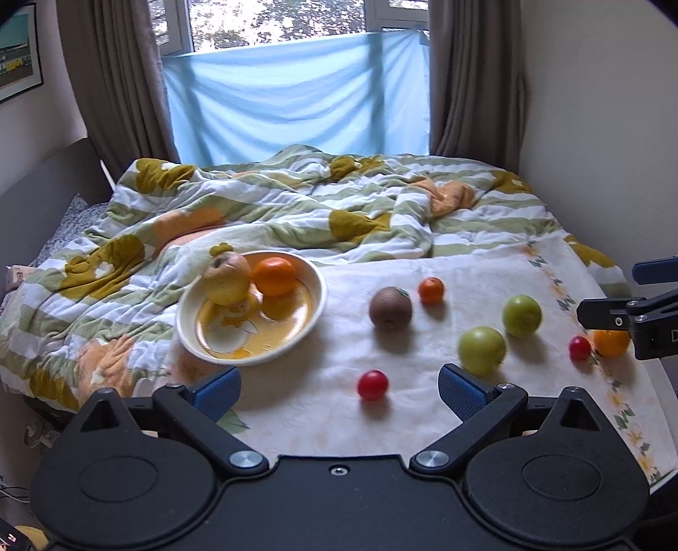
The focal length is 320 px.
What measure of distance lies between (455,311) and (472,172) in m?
0.963

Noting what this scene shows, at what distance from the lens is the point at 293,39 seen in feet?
3.585

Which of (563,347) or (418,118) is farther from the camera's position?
(418,118)

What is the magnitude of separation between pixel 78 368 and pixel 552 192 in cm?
169.3

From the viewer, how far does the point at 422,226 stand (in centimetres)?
82.5

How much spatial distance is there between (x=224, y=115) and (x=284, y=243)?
99.1 centimetres

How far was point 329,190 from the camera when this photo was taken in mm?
1066

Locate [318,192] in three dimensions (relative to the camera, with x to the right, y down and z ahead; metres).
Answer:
(-0.074, -0.365, 1.069)

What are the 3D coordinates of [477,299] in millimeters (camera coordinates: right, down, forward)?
(186, 3, 397)

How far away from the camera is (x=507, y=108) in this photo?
111.1 centimetres

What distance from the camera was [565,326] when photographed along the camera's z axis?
34.7cm

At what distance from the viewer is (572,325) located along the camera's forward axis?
346 millimetres

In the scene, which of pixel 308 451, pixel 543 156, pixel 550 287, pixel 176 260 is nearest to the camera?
pixel 308 451

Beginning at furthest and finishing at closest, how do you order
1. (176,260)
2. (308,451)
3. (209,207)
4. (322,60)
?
1. (322,60)
2. (209,207)
3. (176,260)
4. (308,451)

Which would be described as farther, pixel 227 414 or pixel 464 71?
pixel 464 71

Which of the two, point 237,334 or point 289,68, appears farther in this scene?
point 289,68

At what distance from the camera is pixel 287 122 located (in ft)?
4.451

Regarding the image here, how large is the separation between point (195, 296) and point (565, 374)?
48.6cm

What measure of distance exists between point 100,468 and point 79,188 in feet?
5.228

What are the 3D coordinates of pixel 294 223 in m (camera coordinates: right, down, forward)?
(-0.119, -0.196, 0.830)

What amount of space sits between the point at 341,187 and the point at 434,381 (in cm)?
89.9

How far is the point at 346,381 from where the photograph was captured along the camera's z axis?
12.77 inches

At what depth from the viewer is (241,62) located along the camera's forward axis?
1.123m
